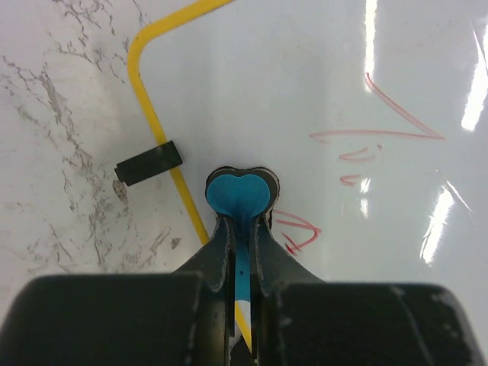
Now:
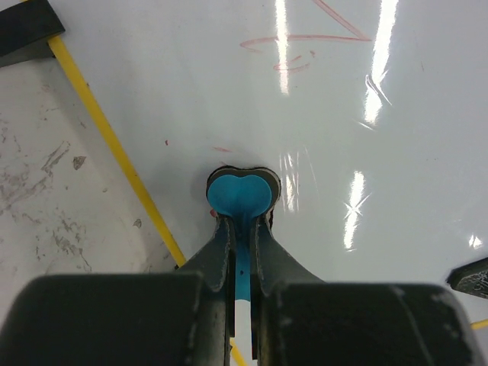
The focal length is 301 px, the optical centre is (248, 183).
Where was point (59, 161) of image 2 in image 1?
[161, 242]
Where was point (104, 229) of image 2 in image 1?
hidden
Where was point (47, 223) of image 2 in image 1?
hidden
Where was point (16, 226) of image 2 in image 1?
hidden
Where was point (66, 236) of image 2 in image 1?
hidden
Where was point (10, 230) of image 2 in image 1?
hidden
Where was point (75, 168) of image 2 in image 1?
[172, 247]
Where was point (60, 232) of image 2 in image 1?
hidden
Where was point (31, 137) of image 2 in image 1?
[145, 225]
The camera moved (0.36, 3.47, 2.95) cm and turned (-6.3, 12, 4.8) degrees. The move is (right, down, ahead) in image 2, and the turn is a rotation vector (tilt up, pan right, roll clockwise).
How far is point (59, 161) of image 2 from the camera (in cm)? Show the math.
Match in image 1: (161, 242)
Lens distortion: small
Without the rotation = (161, 242) rotated by (6.3, -12, -4.8) degrees = (94, 222)
Disparity in y = 222 - 161 = 61 px
Pixels from centre = 222 - 183 = 39 px
Depth = (focal length · move down - pixels from centre · move ahead) / disparity = (301 · 3.47 - 39 · 2.95) / 61 = (1044.47 - 115.05) / 61 = 929.42 / 61 = 15.2 cm
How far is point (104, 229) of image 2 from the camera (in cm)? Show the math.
Match in image 1: hidden, so can't triangulate
Depth by eye ≈ 16.3 cm
